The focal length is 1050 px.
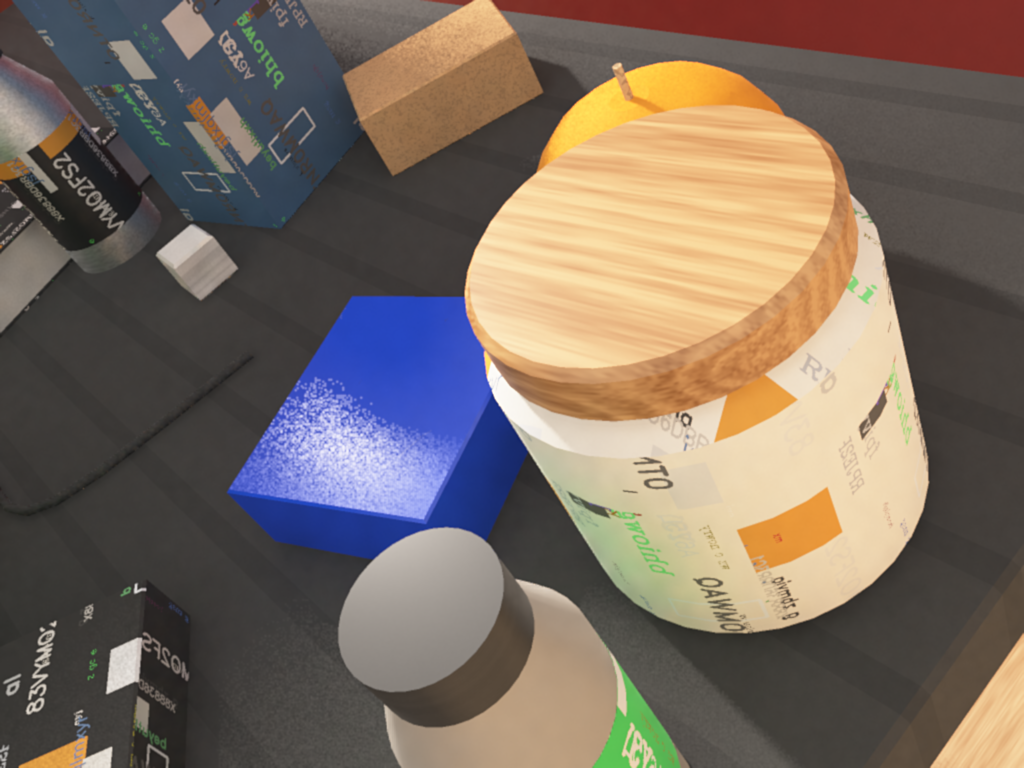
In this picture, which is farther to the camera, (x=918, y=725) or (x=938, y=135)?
(x=938, y=135)

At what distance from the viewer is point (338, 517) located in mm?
295

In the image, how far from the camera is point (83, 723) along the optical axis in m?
0.282

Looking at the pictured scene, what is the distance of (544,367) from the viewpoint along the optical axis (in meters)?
0.195

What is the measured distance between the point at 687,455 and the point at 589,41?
1.037 ft

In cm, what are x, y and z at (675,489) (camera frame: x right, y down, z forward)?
(3.2, 2.0, 20.3)

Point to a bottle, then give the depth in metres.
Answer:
(489, 666), 0.164 metres

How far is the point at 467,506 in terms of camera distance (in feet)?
0.949

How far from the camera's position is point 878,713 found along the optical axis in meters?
0.223

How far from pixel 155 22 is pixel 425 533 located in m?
0.302

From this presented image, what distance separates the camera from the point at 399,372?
0.319 metres

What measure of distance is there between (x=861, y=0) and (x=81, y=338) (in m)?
0.433

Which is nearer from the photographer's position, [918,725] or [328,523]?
[918,725]

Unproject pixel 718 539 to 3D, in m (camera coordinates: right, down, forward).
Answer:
(0.042, 0.032, 0.215)

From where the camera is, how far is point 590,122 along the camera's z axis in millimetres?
286

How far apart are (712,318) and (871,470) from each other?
0.057m

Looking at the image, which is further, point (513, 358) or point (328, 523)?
point (328, 523)

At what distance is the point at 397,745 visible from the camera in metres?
0.183
